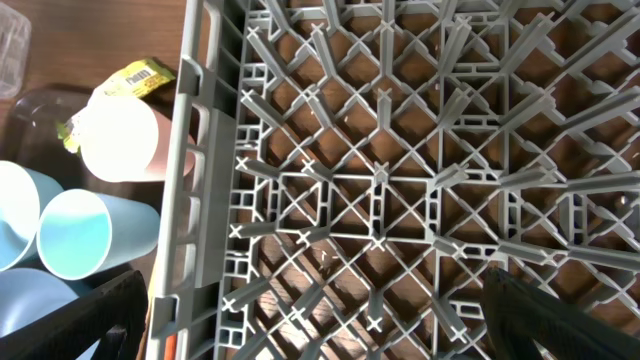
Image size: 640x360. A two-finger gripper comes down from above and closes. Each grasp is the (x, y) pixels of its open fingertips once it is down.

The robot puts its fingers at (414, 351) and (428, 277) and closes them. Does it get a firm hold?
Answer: No

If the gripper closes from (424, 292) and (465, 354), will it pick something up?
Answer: Yes

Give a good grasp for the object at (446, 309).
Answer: [[432, 335], [463, 306]]

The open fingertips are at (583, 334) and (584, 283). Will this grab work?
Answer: No

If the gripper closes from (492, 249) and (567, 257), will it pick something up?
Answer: Yes

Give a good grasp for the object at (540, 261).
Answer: [[525, 277], [528, 230]]

